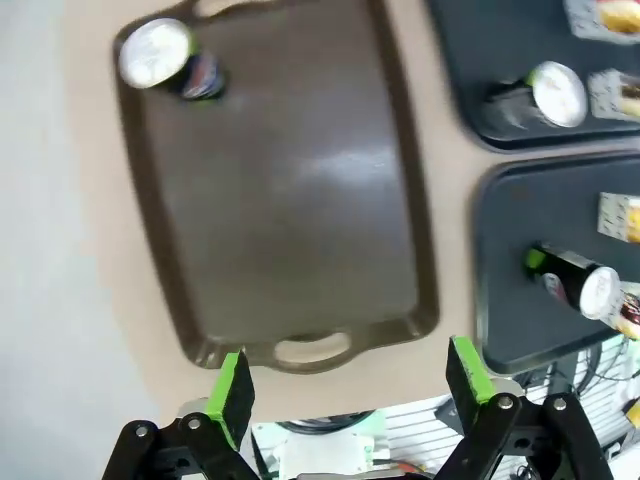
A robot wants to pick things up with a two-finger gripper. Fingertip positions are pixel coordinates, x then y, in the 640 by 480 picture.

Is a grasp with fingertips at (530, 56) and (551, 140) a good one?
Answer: Yes

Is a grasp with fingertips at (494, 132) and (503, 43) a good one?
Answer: No

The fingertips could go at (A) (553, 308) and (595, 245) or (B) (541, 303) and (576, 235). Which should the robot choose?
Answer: A

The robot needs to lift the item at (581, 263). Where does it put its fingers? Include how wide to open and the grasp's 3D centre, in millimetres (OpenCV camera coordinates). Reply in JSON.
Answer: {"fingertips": [[566, 315], [599, 250]], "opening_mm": 73, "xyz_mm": [262, 38, 293]}

